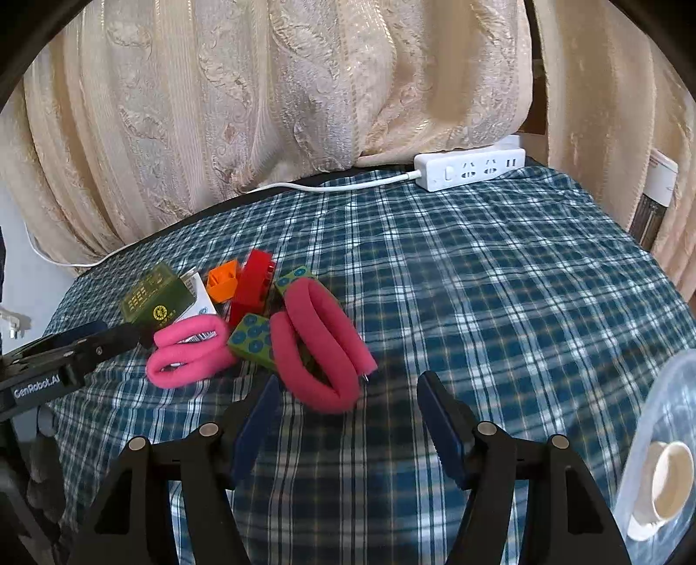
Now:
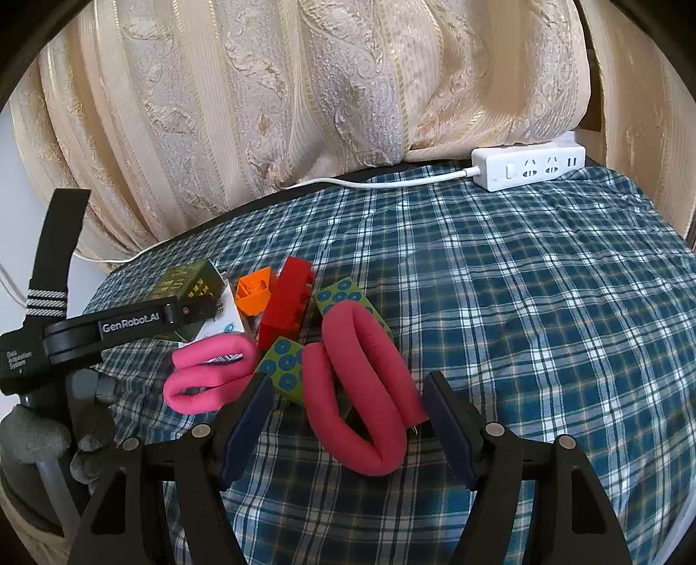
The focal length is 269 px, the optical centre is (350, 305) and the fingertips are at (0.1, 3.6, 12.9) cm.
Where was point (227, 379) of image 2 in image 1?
[203, 353]
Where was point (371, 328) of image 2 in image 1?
[325, 300]
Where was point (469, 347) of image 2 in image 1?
[403, 315]
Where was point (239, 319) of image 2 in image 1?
[211, 304]
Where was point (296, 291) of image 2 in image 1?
[260, 277]
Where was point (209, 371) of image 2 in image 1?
[186, 348]
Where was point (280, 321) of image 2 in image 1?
[247, 300]
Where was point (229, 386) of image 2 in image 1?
[205, 359]
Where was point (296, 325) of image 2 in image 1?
[261, 304]
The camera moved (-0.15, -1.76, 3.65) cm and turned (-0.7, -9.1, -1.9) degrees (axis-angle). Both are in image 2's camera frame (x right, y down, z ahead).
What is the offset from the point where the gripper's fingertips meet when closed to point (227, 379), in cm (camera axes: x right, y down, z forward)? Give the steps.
Match in image 1: (203, 353)
Lens distortion: too large to triangulate
Depth by eye ≈ 15.5 cm
Right of the camera ≈ -7.9 cm
Down from the camera ≈ 4.8 cm
Offset = (right, down, depth) − fingertips = (-7.9, 4.8, 15.5) − (0.1, 3.6, 12.9) = (-8.0, 1.2, 2.6) cm
Between the fingers? no
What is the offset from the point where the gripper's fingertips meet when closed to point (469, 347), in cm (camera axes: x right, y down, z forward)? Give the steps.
Match in image 1: (403, 315)
Lens distortion: too large to triangulate
Depth by eye ≈ 13.8 cm
Right of the camera ≈ 6.7 cm
Down from the camera ≈ 2.3 cm
Offset = (right, down, depth) − fingertips = (6.7, 2.3, 13.8) − (0.1, 3.6, 12.9) = (6.6, -1.3, 0.9) cm
Between the fingers? no
